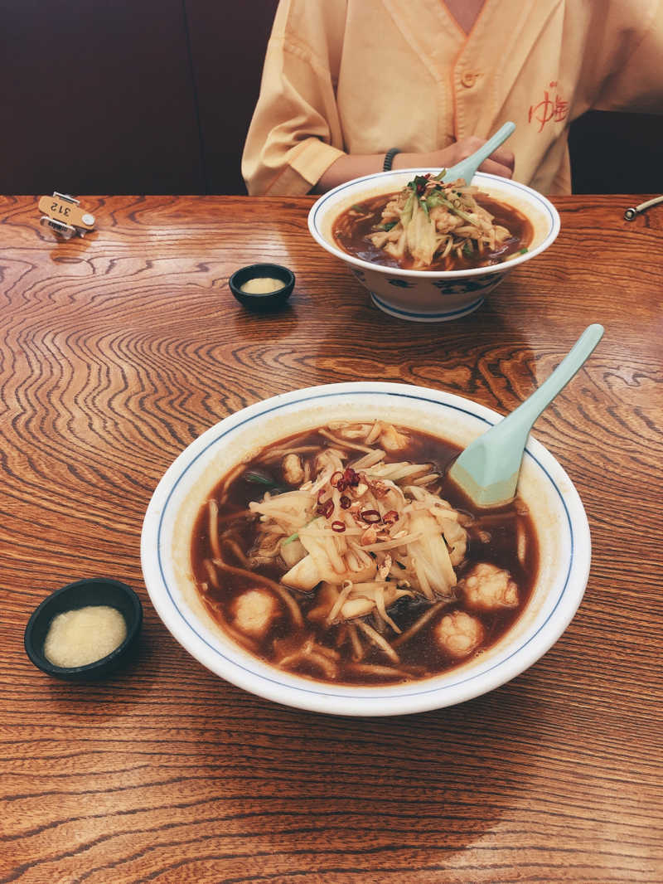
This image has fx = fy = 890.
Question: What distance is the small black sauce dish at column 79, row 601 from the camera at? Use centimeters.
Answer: 46.3 cm

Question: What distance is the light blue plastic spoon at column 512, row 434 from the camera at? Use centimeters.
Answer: 46.1 cm

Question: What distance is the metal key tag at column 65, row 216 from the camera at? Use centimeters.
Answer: 85.2 cm

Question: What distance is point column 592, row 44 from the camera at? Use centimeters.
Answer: 100.4 cm

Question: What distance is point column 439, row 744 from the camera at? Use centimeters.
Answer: 41.7 cm

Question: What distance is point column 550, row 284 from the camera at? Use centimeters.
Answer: 74.3 cm

